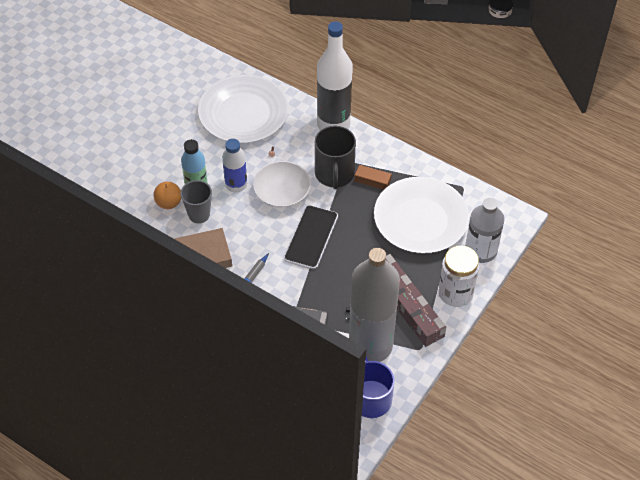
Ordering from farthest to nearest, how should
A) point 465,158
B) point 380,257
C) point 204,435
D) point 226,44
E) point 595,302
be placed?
point 226,44 → point 465,158 → point 595,302 → point 204,435 → point 380,257

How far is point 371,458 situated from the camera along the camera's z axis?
7.195 ft

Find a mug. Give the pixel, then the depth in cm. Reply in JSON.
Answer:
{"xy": [335, 166], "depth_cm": 248.1}

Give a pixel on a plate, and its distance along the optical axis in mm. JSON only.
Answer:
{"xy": [421, 214], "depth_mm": 2517}

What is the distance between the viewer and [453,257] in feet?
7.566

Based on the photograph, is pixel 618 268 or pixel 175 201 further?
pixel 618 268

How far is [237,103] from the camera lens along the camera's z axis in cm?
269.9

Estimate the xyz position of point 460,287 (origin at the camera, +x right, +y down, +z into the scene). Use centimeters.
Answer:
(27.7, 9.4, 232.1)

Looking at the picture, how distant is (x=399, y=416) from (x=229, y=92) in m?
0.899

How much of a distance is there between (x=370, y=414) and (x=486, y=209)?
0.468 m

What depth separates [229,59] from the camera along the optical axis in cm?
278.5

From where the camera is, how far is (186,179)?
2496 millimetres

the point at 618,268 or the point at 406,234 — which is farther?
the point at 618,268

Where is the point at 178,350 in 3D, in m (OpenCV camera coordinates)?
(-0.247, 0.193, 2.054)

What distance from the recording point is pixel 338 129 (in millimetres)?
2535

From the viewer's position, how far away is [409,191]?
8.347 feet

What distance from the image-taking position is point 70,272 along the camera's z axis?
2088mm

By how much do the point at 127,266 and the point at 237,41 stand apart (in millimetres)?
2334

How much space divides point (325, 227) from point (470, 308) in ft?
1.157
